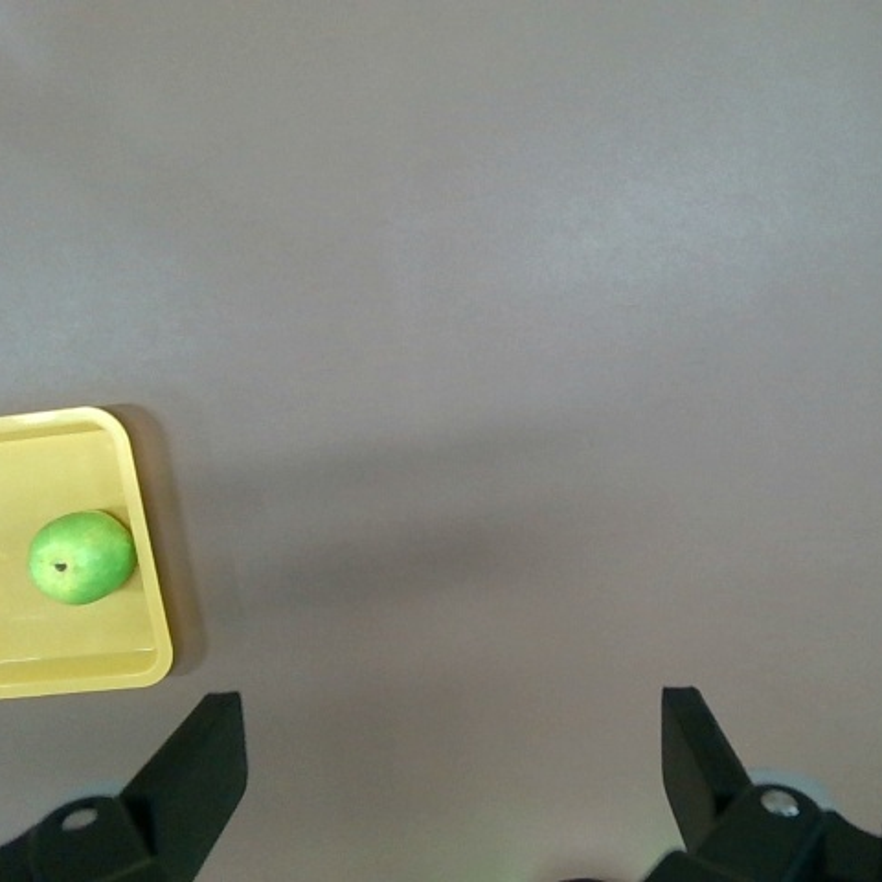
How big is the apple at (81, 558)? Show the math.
True size: about 7.9 cm
Edge pixels: (70, 513), (92, 600)
Size in pixels = sqrt((92 - 70)^2 + (600 - 513)^2) = 90 px
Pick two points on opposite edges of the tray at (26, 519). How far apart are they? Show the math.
True size: about 26.5 cm
Edge pixels: (18, 417), (42, 694)
Size in pixels = sqrt((42 - 18)^2 + (694 - 417)^2) = 278 px
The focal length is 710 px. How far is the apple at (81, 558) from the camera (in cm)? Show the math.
Distance from the camera = focal length * true size / size in pixels = 710 * 7.9 / 90 = 62.3 cm
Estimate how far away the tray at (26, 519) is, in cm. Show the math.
Distance from the camera = focal length * true size / size in pixels = 710 * 26.5 / 278 = 67.7 cm
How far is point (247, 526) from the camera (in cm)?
65.2
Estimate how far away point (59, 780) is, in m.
0.717
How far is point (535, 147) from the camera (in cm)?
57.3
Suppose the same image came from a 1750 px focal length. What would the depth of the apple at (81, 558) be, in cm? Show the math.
Distance from the camera = focal length * true size / size in pixels = 1750 * 7.9 / 90 = 153.6 cm
